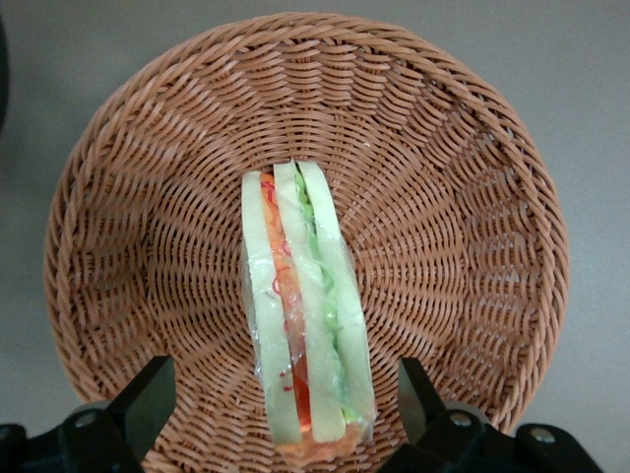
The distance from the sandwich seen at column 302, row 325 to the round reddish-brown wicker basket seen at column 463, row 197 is 143 millimetres.
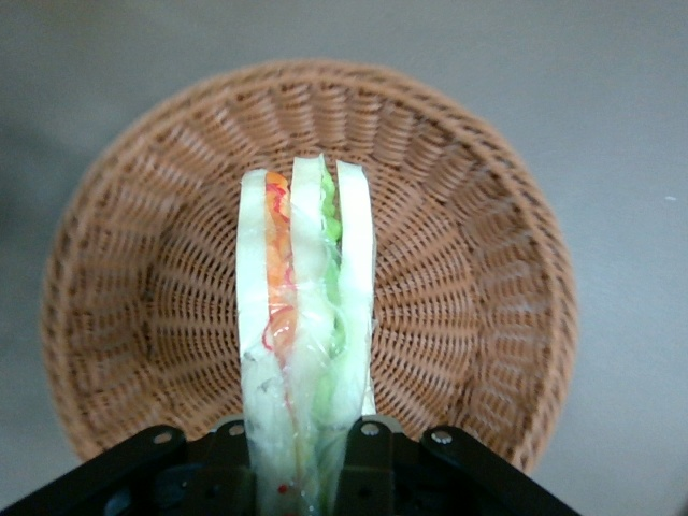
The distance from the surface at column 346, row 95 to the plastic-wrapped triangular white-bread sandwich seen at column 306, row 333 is 151 millimetres.
